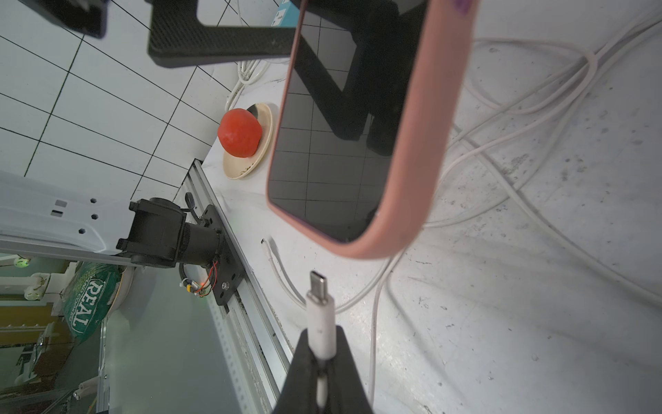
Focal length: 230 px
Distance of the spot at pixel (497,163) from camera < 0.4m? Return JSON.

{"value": true}

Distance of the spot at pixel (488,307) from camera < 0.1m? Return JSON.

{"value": false}

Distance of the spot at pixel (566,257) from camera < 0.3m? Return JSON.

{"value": true}

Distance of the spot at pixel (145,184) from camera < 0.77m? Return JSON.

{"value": true}

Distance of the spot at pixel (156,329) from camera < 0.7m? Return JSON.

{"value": true}

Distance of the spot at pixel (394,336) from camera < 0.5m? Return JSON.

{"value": true}

